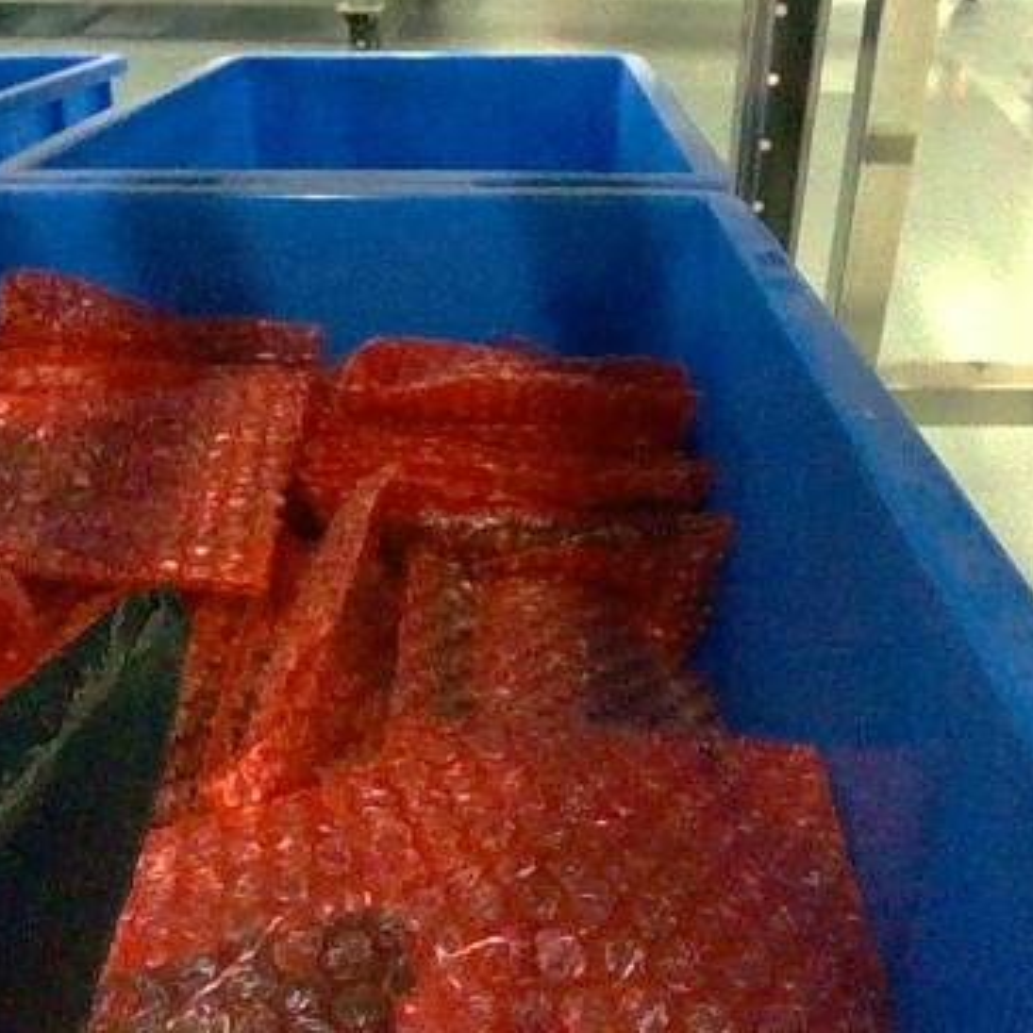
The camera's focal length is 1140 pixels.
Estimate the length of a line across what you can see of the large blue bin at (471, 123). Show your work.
True span ≈ 34.8 cm
Edge pixels: (86, 123), (691, 123)
Span in the image = 691 − 86 = 605 px
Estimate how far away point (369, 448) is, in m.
0.41
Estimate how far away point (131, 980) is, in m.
0.21
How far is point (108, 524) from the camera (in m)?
0.36
